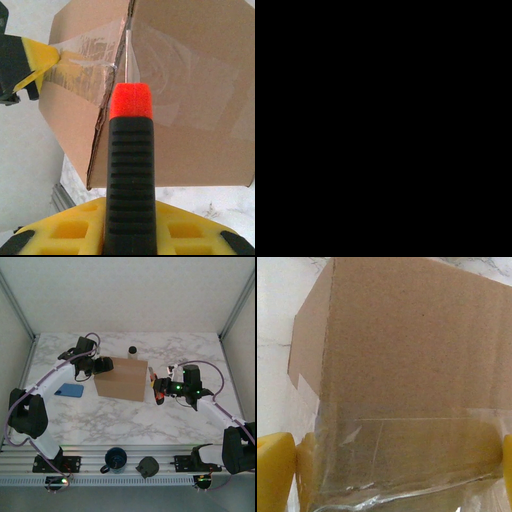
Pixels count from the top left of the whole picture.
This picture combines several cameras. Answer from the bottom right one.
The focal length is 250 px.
Prompt: Relative to the hand, does the taped box seen at (447, 345) fall on the left or right?
Response: right

Prompt: Does the hand have to go higher or lower in its camera image to point at the taped box seen at (447, 345)?
Response: up

